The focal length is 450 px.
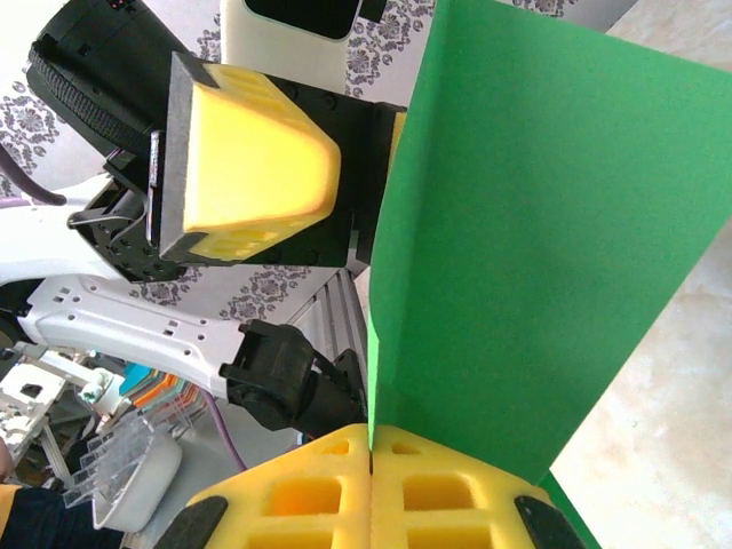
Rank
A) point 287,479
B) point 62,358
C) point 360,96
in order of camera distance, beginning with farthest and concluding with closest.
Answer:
1. point 62,358
2. point 360,96
3. point 287,479

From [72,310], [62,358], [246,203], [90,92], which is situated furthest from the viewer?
[62,358]

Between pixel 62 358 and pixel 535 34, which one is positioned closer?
pixel 535 34

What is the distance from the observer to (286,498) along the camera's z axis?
71 mm

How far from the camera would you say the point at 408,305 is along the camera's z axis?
10.2 centimetres

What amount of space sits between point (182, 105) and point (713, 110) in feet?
0.368

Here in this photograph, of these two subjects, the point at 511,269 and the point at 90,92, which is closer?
the point at 511,269

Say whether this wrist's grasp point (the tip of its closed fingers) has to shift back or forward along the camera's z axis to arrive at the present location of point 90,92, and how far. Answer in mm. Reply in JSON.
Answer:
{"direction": "forward", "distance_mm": 107}

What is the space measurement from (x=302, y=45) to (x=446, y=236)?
10.8 cm

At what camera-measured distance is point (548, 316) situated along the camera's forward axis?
9.9 cm

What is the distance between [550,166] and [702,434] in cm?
24.4

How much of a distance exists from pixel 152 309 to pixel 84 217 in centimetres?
15.7

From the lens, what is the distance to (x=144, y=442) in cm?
74.2

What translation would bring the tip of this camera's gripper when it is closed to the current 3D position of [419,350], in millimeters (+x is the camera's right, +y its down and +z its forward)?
(12, -19, 11)

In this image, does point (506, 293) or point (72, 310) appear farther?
point (72, 310)

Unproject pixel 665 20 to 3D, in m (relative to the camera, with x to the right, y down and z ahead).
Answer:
(0.338, -0.293, 0.503)

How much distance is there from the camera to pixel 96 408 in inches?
47.47

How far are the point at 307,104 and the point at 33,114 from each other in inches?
22.44

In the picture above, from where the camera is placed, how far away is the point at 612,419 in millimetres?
291

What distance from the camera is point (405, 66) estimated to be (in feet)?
2.035

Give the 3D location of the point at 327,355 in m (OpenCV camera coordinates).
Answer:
(-0.053, 0.105, 0.623)

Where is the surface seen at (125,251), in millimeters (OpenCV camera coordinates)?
(-147, -17, 273)

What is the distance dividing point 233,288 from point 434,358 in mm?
693

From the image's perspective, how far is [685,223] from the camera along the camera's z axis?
0.091m

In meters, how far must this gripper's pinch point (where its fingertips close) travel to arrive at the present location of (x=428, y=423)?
0.020

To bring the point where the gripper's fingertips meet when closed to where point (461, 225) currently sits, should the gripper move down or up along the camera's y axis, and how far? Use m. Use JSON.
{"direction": "up", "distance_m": 0.047}

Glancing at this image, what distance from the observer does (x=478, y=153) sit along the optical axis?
95 millimetres
